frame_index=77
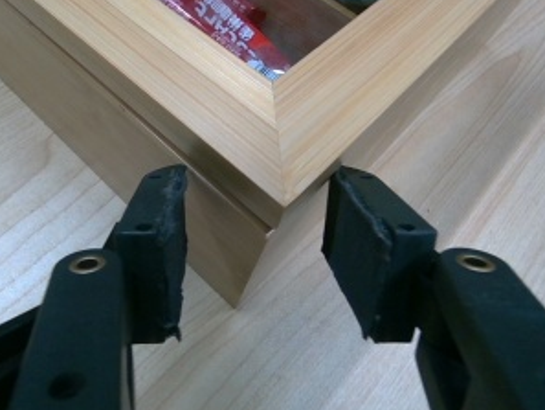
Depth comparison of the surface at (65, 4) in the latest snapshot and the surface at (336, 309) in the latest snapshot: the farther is the surface at (336, 309) in the latest snapshot.
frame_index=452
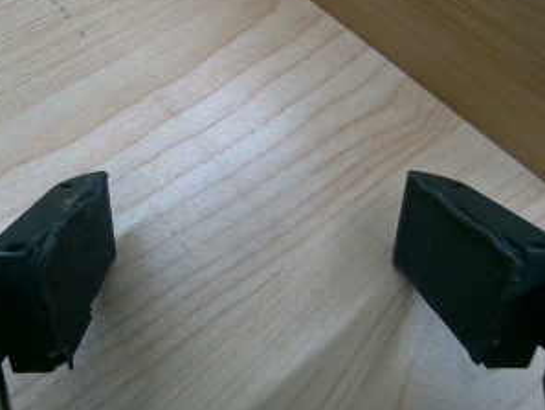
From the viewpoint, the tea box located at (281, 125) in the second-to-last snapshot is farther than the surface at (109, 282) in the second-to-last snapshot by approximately 3.4 cm.
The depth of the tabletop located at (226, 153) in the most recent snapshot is 11.4 cm.
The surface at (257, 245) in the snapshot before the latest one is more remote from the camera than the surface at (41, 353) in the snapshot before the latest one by 5.1 cm.
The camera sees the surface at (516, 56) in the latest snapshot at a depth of 10.5 cm.
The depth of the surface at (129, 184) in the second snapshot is 10.6 cm.
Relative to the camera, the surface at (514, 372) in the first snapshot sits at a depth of 5.3 cm.
